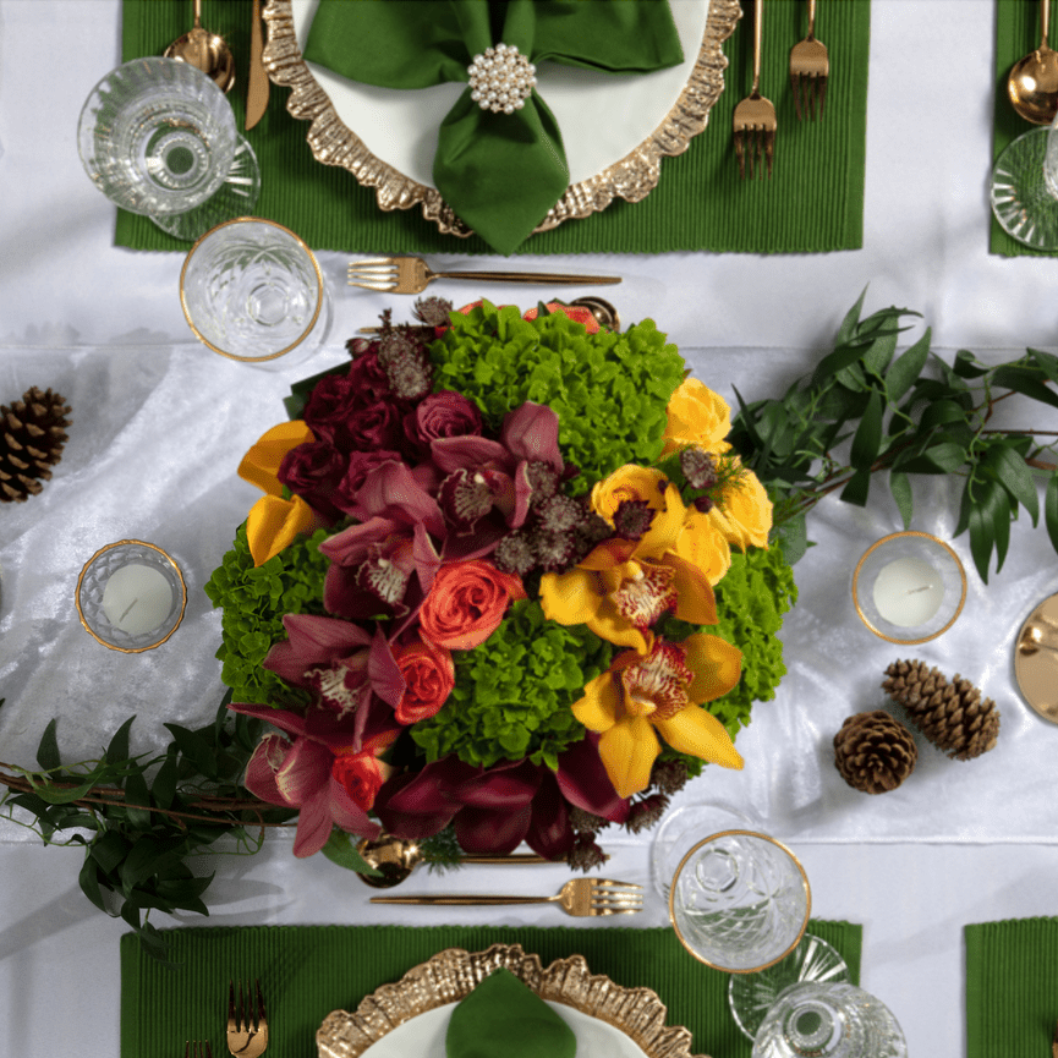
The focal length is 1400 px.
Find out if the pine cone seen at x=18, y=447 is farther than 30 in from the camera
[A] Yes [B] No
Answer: A
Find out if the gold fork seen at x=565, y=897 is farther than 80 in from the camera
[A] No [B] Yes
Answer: A
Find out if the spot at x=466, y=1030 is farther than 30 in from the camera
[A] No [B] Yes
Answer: B
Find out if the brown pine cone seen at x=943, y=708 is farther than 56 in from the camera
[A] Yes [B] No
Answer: B
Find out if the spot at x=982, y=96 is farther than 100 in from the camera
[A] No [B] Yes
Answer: A
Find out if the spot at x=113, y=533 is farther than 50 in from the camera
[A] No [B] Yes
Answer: A
